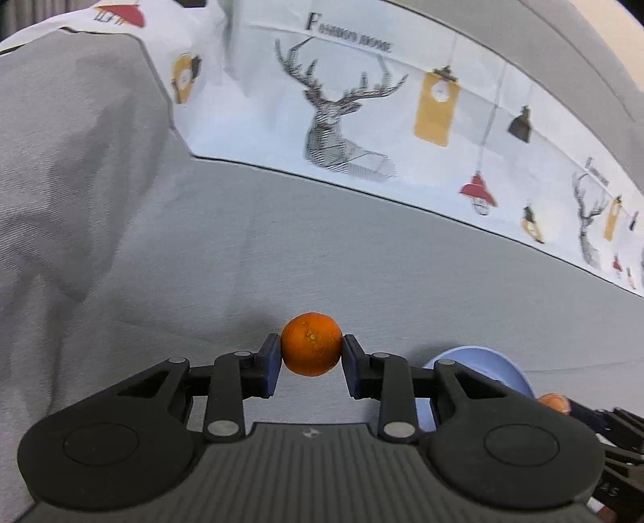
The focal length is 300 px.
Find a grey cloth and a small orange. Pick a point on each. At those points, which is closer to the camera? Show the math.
Grey cloth: pixel (139, 253), depth ~ 23.4 cm
Small orange: pixel (312, 338), depth ~ 14.3 cm
Depths: 14.3 < 23.4
Answer: small orange
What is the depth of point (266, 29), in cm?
30.7
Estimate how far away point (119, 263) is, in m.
0.221
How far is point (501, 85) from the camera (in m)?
0.347
